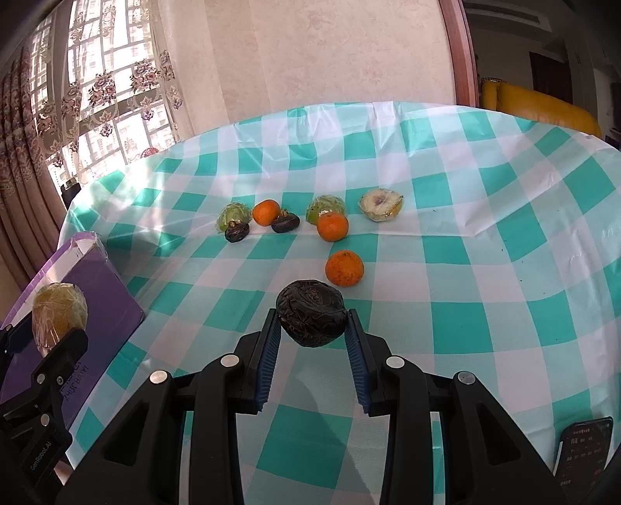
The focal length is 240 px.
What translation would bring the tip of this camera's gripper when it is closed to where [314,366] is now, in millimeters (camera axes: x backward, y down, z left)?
(-49, 51, -1)

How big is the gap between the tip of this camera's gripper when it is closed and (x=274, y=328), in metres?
0.030

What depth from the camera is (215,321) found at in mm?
234

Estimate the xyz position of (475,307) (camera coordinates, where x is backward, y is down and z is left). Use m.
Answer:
(-0.186, 0.047, -0.155)

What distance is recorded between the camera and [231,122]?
0.801 meters

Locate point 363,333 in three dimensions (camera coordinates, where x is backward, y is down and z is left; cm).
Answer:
(-9.7, 3.2, -2.2)

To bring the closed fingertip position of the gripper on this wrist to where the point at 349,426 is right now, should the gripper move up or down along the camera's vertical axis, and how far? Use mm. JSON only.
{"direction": "down", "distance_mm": 79}

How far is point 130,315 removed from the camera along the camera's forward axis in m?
0.232

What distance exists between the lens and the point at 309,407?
0.151m

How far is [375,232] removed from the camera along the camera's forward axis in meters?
0.309

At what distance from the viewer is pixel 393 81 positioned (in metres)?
0.573

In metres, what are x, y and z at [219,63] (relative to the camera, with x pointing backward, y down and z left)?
(-0.650, -0.761, 0.365)

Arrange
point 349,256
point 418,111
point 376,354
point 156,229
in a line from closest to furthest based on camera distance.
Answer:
point 376,354 < point 349,256 < point 418,111 < point 156,229

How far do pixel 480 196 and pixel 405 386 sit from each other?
0.322m

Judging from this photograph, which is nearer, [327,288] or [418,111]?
[327,288]

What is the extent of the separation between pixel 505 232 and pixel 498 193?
0.210 feet

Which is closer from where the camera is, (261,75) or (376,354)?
(376,354)

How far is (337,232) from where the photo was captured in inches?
11.67

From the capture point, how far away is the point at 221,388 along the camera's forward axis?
0.063m

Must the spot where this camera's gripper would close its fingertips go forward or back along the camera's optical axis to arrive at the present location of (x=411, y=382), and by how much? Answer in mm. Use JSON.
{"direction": "back", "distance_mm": 63}

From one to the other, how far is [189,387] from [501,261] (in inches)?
12.06

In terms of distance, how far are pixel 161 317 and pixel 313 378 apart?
208mm

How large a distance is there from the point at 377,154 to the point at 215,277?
1.065 feet

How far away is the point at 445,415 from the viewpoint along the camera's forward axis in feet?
0.197

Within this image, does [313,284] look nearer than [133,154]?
Yes

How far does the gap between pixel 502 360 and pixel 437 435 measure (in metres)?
0.087

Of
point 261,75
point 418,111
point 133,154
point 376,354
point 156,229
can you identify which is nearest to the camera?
point 376,354
